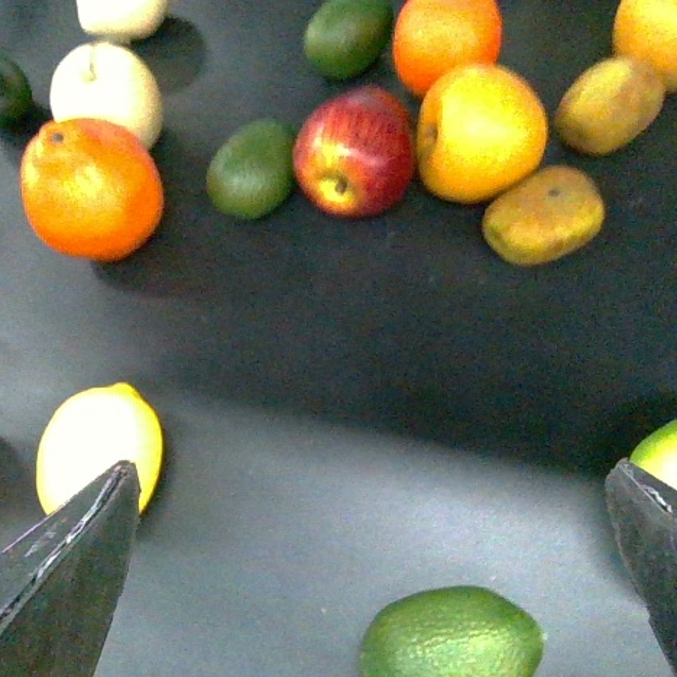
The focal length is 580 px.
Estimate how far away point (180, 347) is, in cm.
38.6
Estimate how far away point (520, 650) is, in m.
0.243
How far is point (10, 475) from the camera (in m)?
0.366
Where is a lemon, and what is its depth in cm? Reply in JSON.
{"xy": [104, 426], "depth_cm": 30.7}
